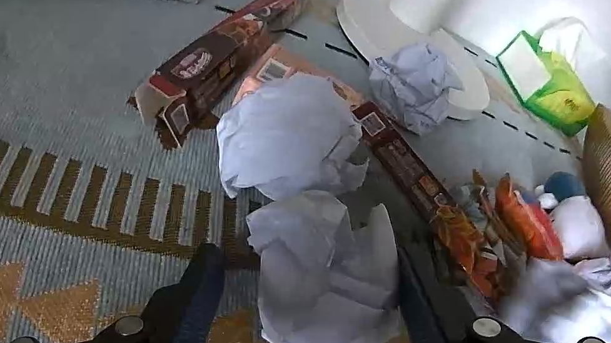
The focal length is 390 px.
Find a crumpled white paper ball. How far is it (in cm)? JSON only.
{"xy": [329, 287], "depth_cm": 9.9}
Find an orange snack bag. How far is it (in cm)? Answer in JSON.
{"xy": [529, 224], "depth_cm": 19.6}
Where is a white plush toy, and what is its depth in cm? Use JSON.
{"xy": [579, 230], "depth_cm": 22.0}
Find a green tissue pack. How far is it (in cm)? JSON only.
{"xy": [554, 87], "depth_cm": 36.9}
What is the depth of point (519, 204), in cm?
20.0
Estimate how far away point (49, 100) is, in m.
0.13
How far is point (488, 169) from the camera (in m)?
0.26
